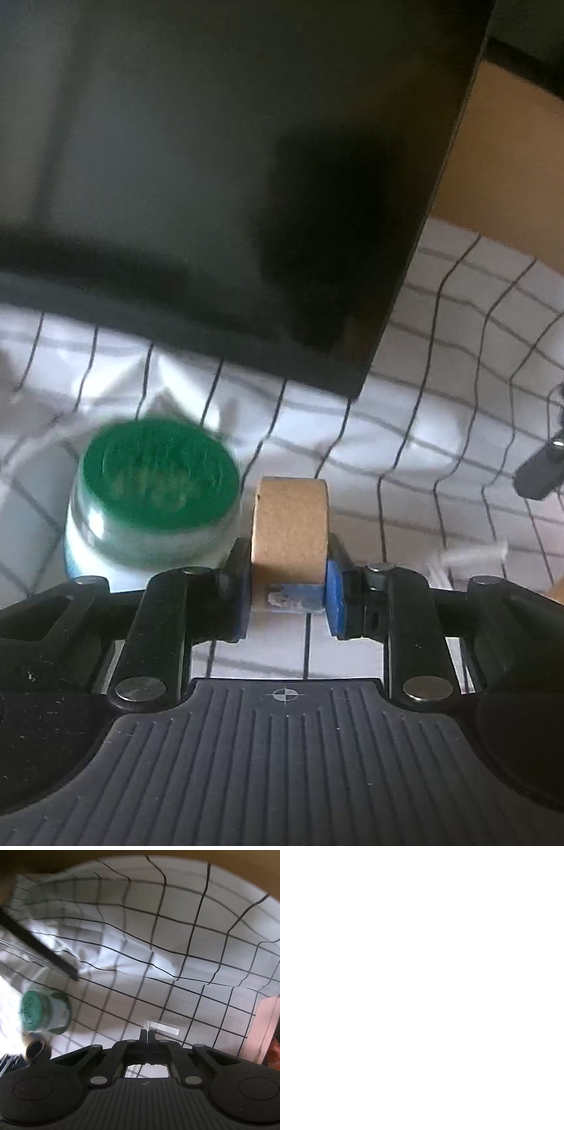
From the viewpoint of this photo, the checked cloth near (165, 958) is 18.6 centimeters away.
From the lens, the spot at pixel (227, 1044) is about 21.6 centimeters away.
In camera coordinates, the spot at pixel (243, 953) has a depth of 16.1 centimeters.
